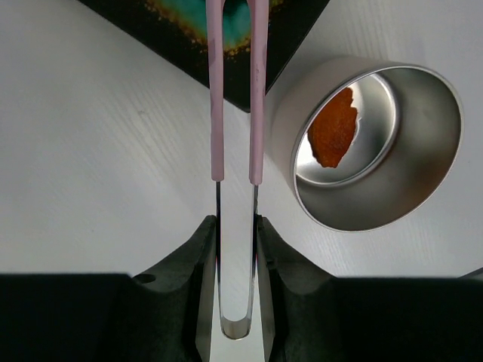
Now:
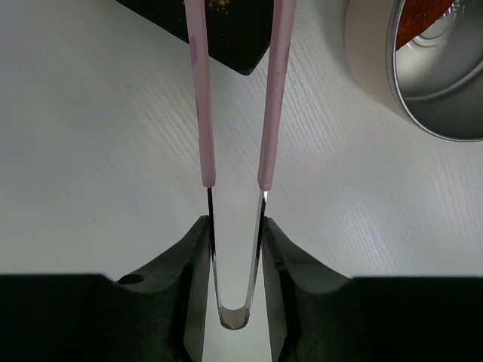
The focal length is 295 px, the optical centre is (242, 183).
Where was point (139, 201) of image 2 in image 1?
[134, 211]
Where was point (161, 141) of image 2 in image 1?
[160, 158]
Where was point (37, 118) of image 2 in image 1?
[46, 131]
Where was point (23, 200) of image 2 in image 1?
[20, 206]
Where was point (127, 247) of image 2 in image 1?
[117, 254]
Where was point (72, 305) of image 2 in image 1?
on the gripper
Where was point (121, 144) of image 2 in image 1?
[123, 158]
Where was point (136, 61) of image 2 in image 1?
[145, 88]
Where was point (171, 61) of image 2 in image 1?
[176, 90]
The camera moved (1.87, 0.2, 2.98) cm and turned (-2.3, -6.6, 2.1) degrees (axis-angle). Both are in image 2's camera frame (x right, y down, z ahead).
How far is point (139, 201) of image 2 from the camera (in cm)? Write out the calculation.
Match in image 1: (134, 211)
Lens distortion: small
Without the rotation = (134, 211) rotated by (2.3, 6.6, -2.1) degrees = (172, 202)
Disparity in x = 172 − 139 = 33 px
Pixels from centre = 172 − 242 = -70 px
Depth = (focal length × move right − pixels from centre × move ahead) ÷ disparity = (295 × 1.87 − (-70) × 2.98) ÷ 33 = (551.65 − (-208.6)) ÷ 33 = 760.25 ÷ 33 = 23.0 cm
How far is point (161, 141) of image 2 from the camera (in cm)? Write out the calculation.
Match in image 1: (160, 158)
Lens distortion: small
Without the rotation = (160, 158) rotated by (2.3, 6.6, -2.1) degrees = (194, 149)
Disparity in x = 194 − 161 = 33 px
Pixels from centre = 194 − 242 = -48 px
Depth = (focal length × move right − pixels from centre × move ahead) ÷ disparity = (295 × 1.87 − (-48) × 2.98) ÷ 33 = (551.65 − (-143.04)) ÷ 33 = 694.69 ÷ 33 = 21.1 cm
